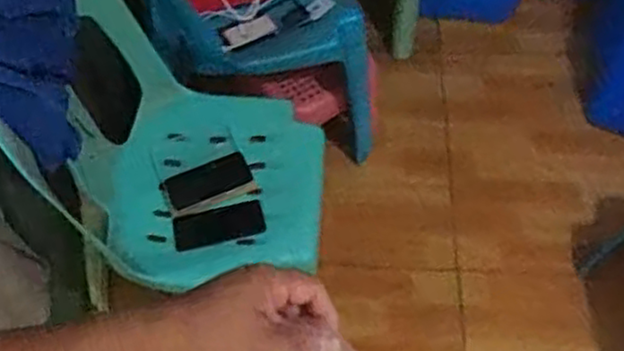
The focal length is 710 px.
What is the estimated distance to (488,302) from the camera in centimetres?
147.1

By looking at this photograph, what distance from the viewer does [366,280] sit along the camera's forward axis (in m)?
1.491

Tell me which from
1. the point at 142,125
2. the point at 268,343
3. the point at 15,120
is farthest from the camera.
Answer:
the point at 142,125

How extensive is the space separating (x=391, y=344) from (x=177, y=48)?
71.9 cm

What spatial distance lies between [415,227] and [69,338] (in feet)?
3.908

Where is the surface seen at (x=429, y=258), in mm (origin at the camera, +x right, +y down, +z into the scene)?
(249, 176, 1538)

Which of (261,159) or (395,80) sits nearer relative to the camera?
(261,159)

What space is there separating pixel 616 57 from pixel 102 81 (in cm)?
107.1

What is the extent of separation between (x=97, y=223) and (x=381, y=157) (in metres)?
0.698

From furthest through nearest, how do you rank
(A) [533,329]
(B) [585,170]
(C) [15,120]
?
(B) [585,170] > (A) [533,329] > (C) [15,120]

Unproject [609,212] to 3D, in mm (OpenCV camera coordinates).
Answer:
(614, 75, 1525)

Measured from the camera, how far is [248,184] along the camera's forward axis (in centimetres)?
119.1

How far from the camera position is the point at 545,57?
69.07 inches

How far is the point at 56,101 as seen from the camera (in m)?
0.894

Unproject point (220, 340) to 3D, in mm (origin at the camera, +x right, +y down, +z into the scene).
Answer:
(-60, 106, 454)

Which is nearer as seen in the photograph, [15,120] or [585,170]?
[15,120]

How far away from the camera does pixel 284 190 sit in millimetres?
1203

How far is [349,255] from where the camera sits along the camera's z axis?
155.7cm

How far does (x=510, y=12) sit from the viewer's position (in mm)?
1830

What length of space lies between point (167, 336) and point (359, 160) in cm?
119.1

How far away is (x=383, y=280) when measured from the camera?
145.8 cm

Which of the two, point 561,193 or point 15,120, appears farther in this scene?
point 561,193

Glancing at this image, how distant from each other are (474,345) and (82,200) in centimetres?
79.5
